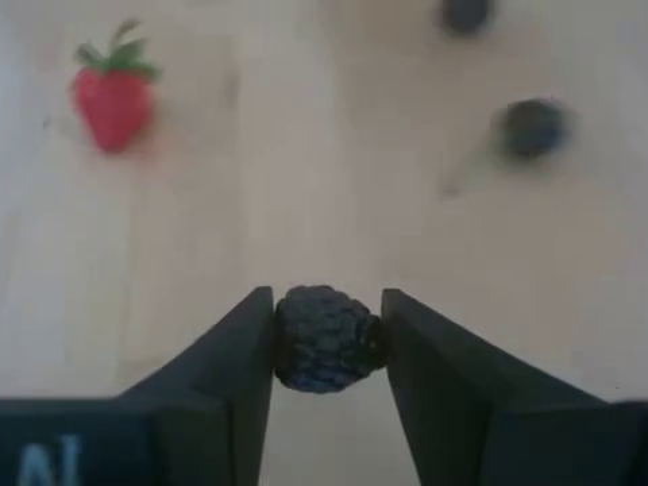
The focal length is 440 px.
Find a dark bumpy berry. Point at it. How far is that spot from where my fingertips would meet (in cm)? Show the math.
Where the fingertips would meet: at (331, 314), depth ≈ 10.9 cm
Dark bumpy berry: at (327, 342), depth ≈ 9.7 cm
Ahead = object depth - fingertip depth = 9.7 - 10.9 = -1.2 cm
Right of the fingertips ≈ -0.2 cm
Down from the fingertips ≈ 0.4 cm
Total distance = √(ahead² + right² + down²) = √((-1.2)² + (-0.2)² + 0.4²) = 1.3 cm
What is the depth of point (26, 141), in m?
0.198
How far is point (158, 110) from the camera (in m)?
0.204
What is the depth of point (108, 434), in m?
0.035
